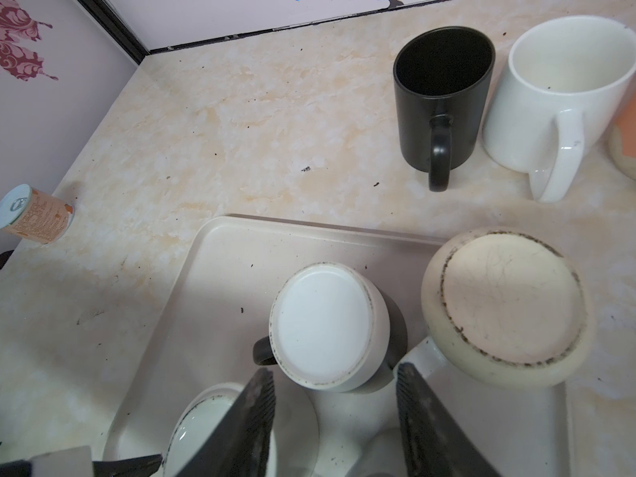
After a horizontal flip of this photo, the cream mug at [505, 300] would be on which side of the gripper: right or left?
left
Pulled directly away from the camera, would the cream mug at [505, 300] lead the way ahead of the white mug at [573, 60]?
no
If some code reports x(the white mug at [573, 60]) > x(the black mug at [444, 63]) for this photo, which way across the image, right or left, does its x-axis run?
right
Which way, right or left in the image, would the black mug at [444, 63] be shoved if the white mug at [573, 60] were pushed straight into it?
left
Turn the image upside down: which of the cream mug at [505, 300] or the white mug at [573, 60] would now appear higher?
the cream mug
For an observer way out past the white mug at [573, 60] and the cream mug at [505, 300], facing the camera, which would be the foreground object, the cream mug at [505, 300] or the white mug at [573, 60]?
the white mug
